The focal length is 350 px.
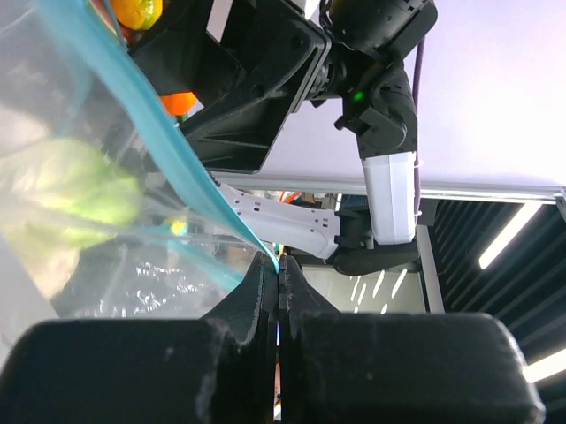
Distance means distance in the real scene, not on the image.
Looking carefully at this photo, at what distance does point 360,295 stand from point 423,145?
10.015 feet

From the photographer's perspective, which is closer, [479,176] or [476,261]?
[479,176]

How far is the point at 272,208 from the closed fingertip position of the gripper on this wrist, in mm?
354

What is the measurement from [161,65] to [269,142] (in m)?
0.096

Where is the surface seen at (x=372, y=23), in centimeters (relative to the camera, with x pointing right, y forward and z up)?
(6.6, 25.6, 14.2)

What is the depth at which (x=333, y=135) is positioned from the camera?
0.794 m

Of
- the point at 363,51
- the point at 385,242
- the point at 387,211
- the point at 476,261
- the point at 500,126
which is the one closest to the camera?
the point at 363,51

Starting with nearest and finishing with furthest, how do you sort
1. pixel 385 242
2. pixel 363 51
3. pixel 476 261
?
pixel 363 51
pixel 385 242
pixel 476 261

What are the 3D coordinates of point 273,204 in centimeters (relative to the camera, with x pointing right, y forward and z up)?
(-1.5, 50.8, 1.4)

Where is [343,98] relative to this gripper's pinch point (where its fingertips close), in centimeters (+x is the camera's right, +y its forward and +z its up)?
(5.9, 17.4, 12.6)

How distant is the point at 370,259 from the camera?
492mm

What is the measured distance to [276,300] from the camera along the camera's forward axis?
9.1 cm

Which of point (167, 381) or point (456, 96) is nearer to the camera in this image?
point (167, 381)

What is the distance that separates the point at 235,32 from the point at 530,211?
9.734 feet

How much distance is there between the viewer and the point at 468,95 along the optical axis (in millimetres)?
719

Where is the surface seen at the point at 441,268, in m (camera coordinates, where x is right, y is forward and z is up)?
(1.633, 3.575, -0.569)

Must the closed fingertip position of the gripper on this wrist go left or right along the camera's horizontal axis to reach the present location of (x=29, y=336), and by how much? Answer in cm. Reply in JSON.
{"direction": "left", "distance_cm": 2.1}

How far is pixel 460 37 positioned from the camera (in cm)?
66.0

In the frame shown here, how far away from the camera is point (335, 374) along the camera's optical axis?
3.1 centimetres

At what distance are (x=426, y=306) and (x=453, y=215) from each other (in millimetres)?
999

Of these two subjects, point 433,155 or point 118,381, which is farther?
point 433,155

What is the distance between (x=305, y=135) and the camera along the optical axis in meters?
0.798

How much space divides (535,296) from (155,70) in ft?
10.325

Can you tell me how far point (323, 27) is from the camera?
275mm

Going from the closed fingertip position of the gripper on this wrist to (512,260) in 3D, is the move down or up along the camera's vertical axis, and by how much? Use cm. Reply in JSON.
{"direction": "down", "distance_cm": 35.9}

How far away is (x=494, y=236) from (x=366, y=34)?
10.574 ft

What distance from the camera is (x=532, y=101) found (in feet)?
2.343
